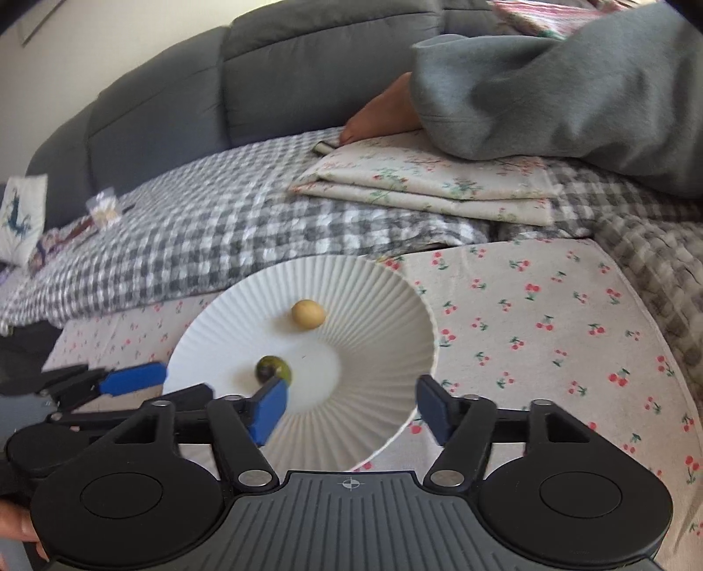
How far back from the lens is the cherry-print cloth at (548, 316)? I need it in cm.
23.7 cm.
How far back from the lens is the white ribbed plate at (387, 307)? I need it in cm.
25.9 cm.
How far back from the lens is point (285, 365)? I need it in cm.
25.5 cm.
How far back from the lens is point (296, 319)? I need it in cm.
28.3 cm.
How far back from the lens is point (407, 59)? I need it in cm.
59.2 cm.
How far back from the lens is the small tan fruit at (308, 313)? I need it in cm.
27.9 cm.
